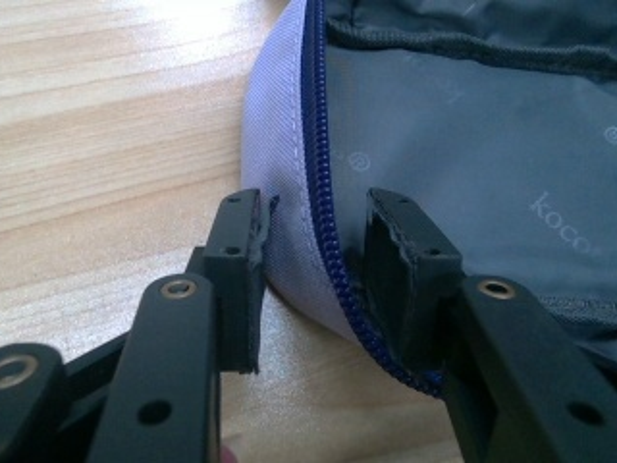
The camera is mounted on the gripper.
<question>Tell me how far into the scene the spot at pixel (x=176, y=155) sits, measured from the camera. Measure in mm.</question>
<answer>The distance from the camera to the spot at pixel (x=176, y=155) is 124 mm.</answer>
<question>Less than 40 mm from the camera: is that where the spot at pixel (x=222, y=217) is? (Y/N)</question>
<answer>N</answer>
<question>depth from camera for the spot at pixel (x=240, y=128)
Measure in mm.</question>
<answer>The range from the camera to the spot at pixel (x=240, y=128) is 132 mm.</answer>
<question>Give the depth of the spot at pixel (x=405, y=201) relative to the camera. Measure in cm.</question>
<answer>The camera is separated from the spot at pixel (x=405, y=201) by 9.5 cm.</answer>
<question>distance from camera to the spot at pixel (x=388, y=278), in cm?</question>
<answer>From where the picture was taken, the spot at pixel (x=388, y=278) is about 8.5 cm away.</answer>
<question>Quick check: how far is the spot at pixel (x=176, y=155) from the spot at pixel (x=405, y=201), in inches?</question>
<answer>The straight-line distance between the spot at pixel (x=176, y=155) and the spot at pixel (x=405, y=201) is 2.8 in.</answer>
